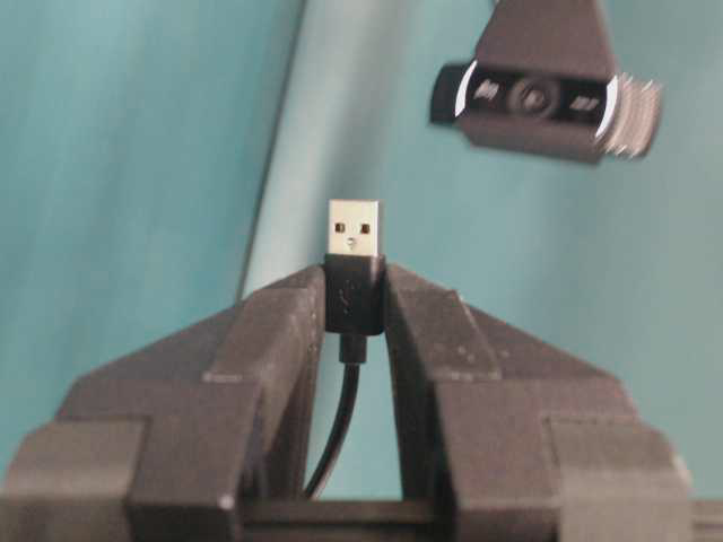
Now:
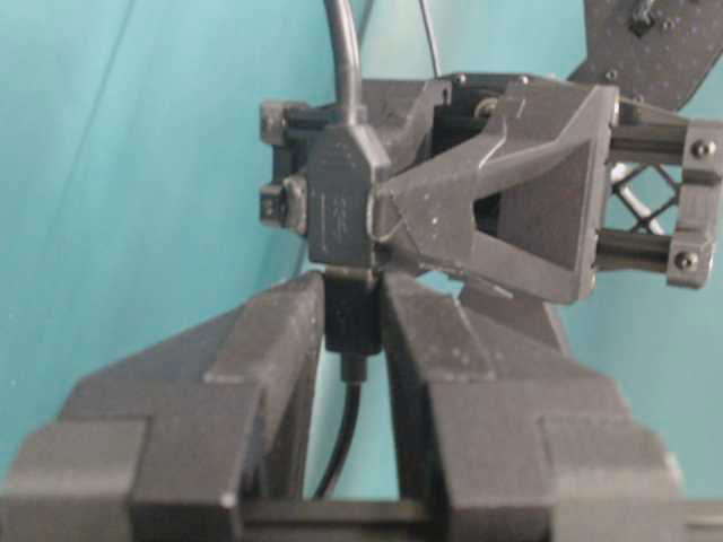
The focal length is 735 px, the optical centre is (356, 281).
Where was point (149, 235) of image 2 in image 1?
out of view
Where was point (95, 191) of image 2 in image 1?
out of view
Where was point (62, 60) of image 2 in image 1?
out of view
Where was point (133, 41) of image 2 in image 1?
out of view
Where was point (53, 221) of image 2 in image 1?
out of view
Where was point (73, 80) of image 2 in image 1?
out of view
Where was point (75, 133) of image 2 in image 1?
out of view
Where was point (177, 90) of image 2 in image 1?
out of view
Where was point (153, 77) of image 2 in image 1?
out of view
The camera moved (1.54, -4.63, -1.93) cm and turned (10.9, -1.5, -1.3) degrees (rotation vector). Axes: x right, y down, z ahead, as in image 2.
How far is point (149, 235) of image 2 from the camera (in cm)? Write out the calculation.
Match in image 1: out of view, so can't triangulate
Estimated depth ~ 35.6 cm
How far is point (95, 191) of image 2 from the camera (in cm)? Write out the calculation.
Match in image 1: out of view, so can't triangulate
Estimated depth ~ 32.3 cm
